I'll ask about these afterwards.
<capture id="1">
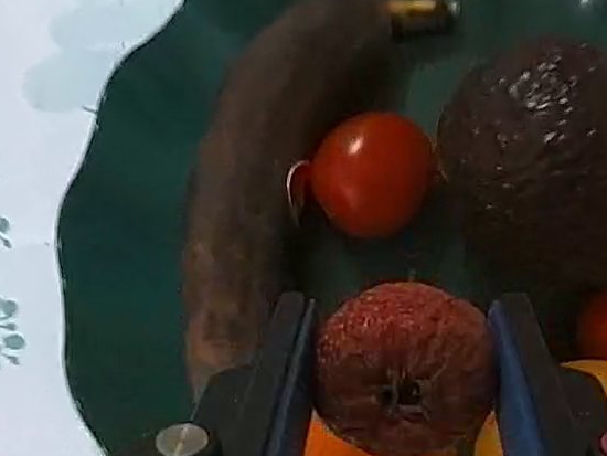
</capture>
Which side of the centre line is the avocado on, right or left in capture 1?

right

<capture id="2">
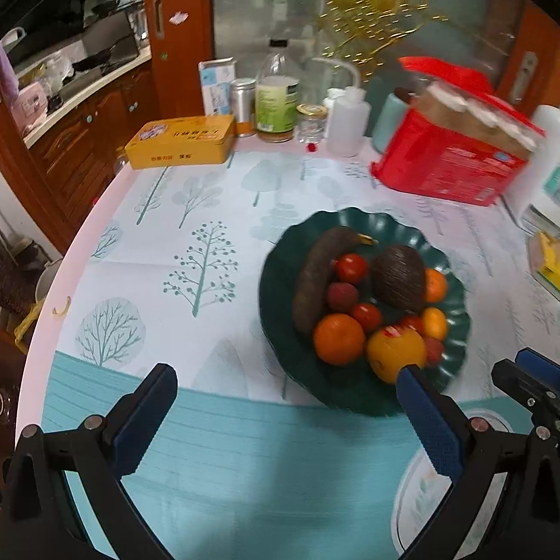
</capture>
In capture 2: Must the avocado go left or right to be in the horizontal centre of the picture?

left

